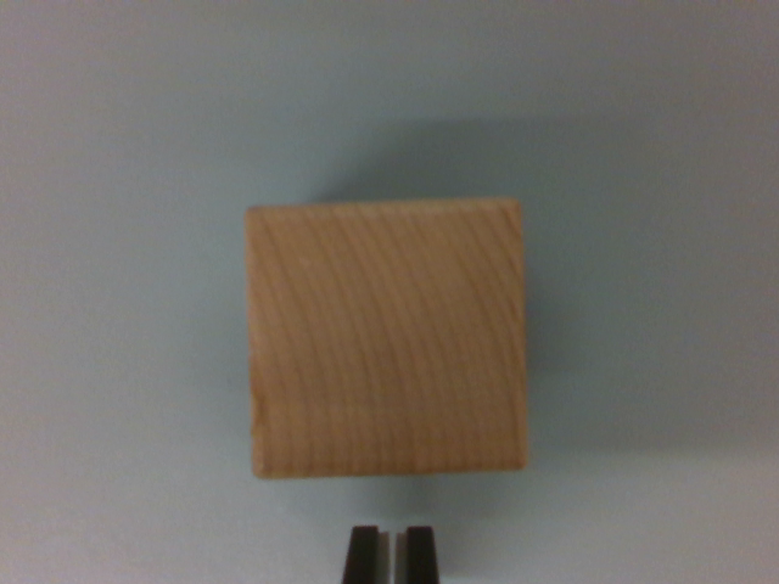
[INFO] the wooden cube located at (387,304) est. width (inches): 1.7
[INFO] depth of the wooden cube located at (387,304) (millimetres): 115
